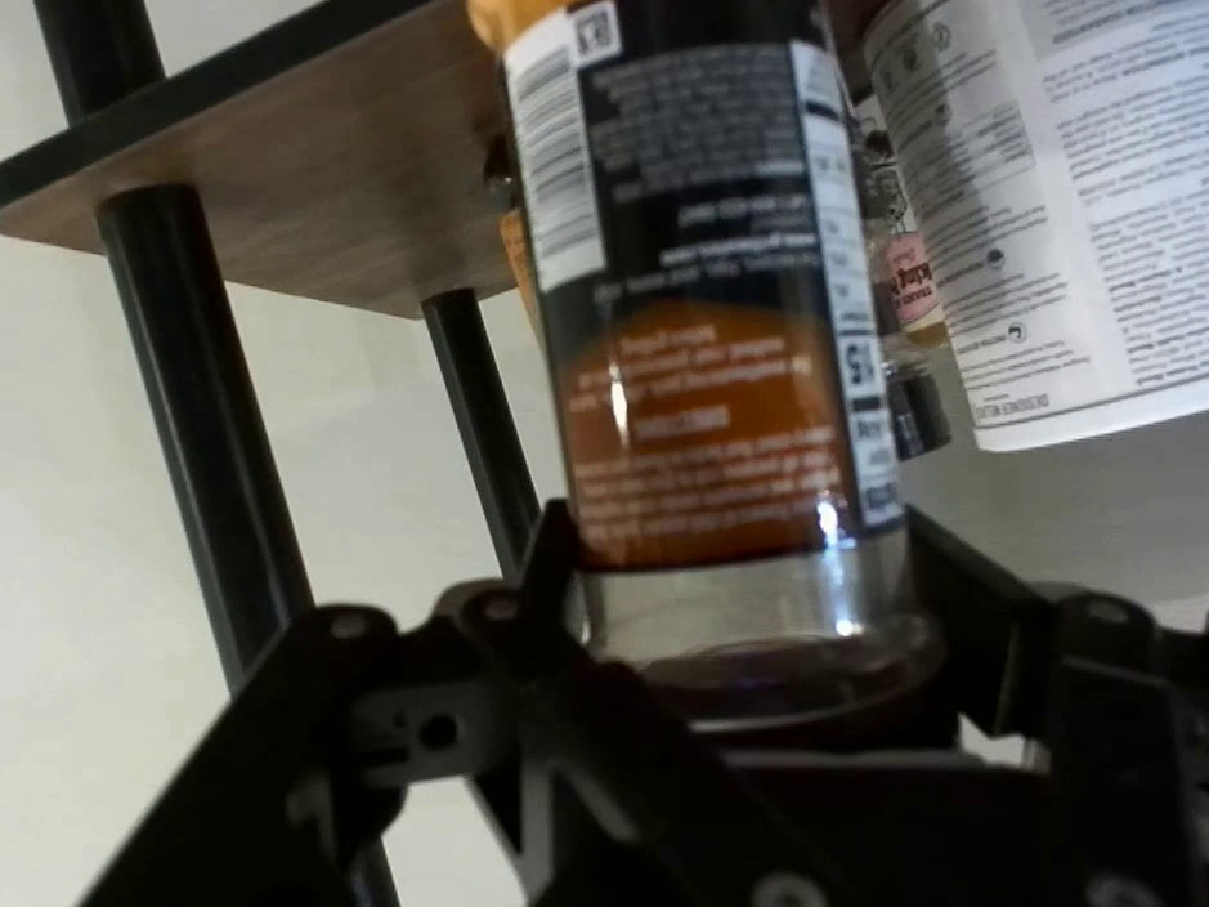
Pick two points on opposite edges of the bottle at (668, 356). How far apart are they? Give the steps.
Physical span ≈ 4.6 cm
Edge pixels: (552, 379), (873, 318)
Span in the image = √((873 − 552)² + (379 − 318)²) = 327 px
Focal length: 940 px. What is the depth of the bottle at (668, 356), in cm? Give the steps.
Depth = focal length × physical span ÷ span in the image = 940 × 4.6 ÷ 327 = 13.2 cm
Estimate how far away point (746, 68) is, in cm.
12.3
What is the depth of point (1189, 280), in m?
0.245
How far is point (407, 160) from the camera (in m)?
0.304
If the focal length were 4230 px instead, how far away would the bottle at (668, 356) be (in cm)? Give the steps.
Depth = focal length × physical span ÷ span in the image = 4230 × 4.6 ÷ 327 = 59.5 cm
